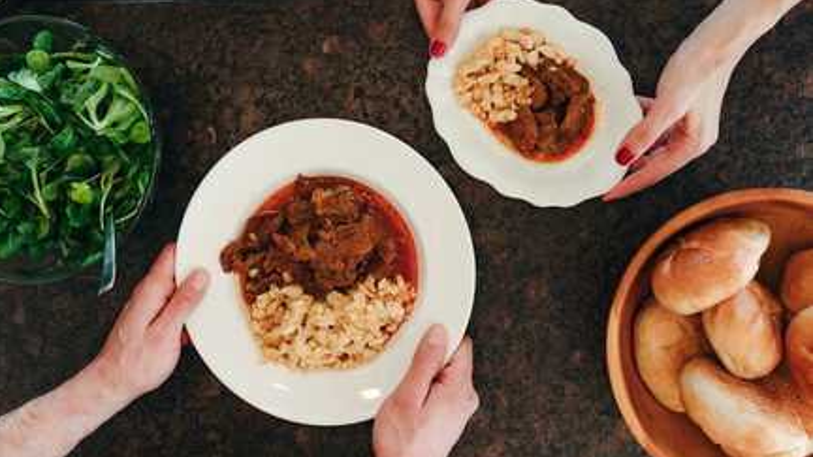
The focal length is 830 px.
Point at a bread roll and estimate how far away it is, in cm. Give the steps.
Pixel: (708, 264)
Edge pixels: (657, 298), (766, 226)
Span in pixels = sqrt((766 - 657)**2 + (298 - 226)**2) = 131 px
Actual span ~ 10.7 cm
Distance from the camera = focal length * actual span / span in pixels = 830 * 10.7 / 131 = 67.8 cm
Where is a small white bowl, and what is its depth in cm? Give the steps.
Pixel: (509, 160)
Edge pixels: (463, 15), (605, 190)
Span in pixels = sqrt((605 - 463)**2 + (190 - 15)**2) = 225 px
Actual span ~ 20.2 cm
Distance from the camera = focal length * actual span / span in pixels = 830 * 20.2 / 225 = 74.5 cm
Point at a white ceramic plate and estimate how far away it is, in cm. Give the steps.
Pixel: (277, 172)
Edge pixels: (270, 412), (375, 130)
Span in pixels = sqrt((375 - 270)**2 + (412 - 130)**2) = 301 px
Actual span ~ 27.1 cm
Distance from the camera = focal length * actual span / span in pixels = 830 * 27.1 / 301 = 74.7 cm
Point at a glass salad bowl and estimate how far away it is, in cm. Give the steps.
Pixel: (27, 168)
Edge pixels: (6, 281), (64, 21)
Span in pixels = sqrt((64 - 6)**2 + (281 - 21)**2) = 266 px
Actual span ~ 23.5 cm
Distance from the camera = focal length * actual span / span in pixels = 830 * 23.5 / 266 = 73.3 cm
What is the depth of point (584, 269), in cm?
78.0
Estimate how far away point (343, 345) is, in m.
0.72
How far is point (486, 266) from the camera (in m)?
0.78
